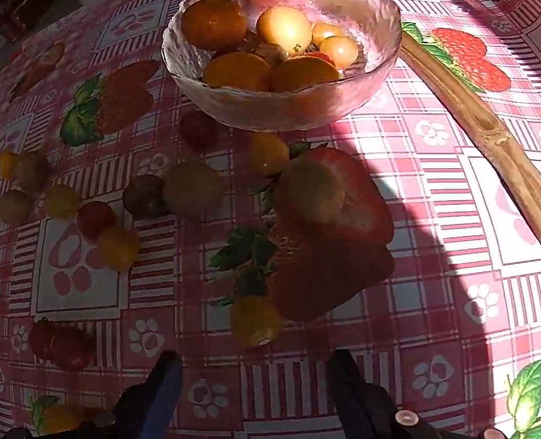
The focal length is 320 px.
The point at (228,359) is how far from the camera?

about 12.3 cm

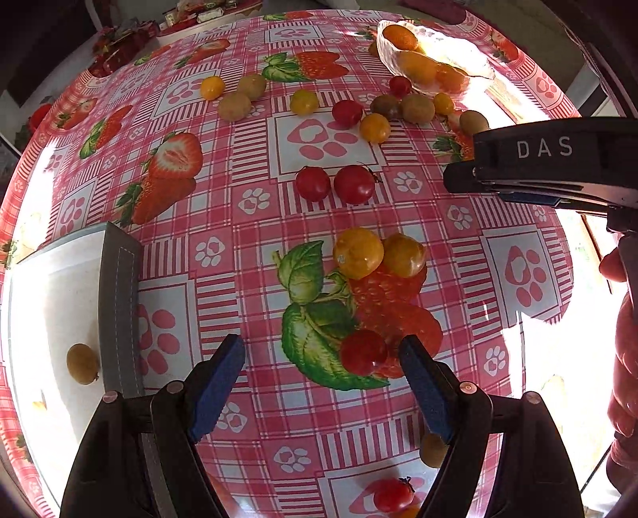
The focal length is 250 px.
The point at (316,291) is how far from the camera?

about 12.7 cm

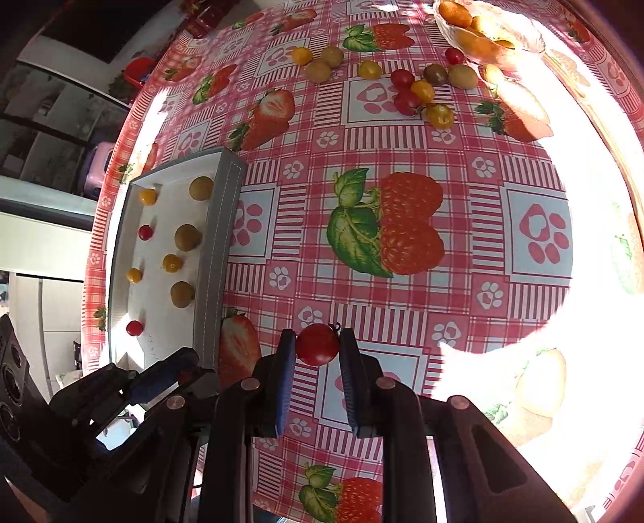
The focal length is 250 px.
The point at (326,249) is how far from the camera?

about 18.2 cm

